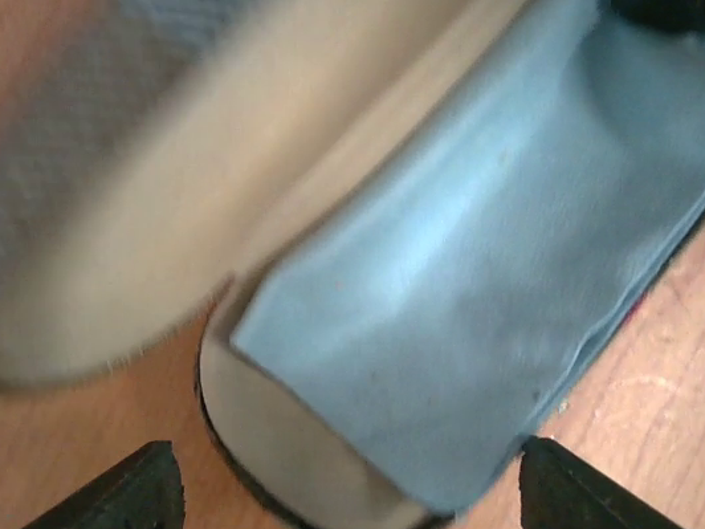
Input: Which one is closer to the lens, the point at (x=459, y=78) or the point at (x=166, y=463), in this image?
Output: The point at (x=166, y=463).
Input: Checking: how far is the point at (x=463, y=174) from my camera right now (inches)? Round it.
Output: 5 in.
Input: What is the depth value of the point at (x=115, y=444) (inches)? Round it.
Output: 4 in.
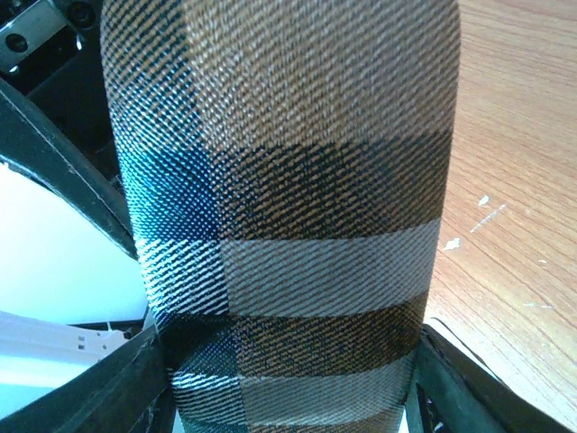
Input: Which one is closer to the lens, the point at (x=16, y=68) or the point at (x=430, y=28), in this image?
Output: The point at (x=430, y=28).
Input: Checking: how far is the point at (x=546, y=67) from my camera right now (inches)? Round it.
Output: 9 in.
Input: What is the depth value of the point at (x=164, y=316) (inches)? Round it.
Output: 3 in.
